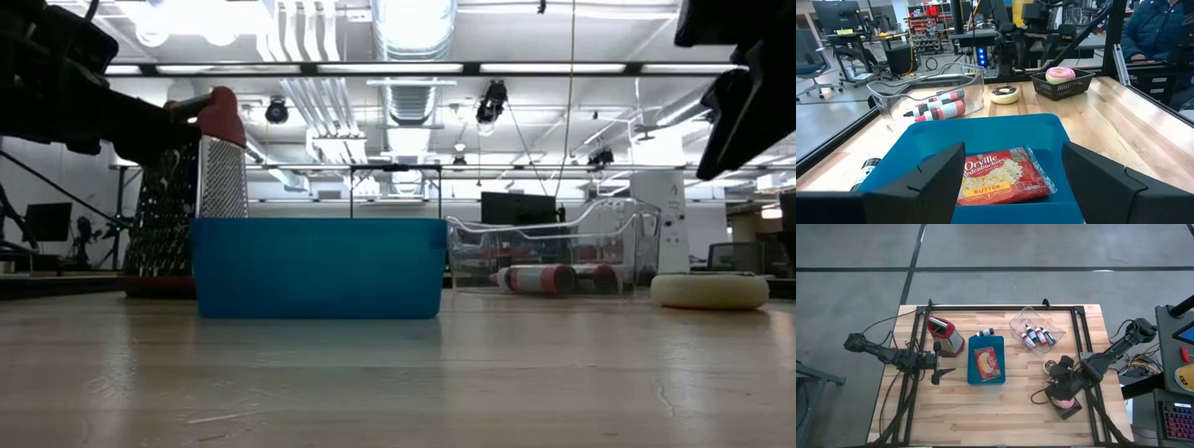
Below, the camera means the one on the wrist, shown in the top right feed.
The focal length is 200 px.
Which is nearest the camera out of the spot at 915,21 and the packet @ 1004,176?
The packet @ 1004,176.
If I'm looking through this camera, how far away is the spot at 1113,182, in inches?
2.7 in.
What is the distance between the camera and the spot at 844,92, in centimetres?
369.7 cm.
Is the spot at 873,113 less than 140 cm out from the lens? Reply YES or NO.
YES.
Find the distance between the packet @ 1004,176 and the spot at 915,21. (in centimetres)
537.5 cm.
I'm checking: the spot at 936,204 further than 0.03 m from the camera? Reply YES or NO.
YES.
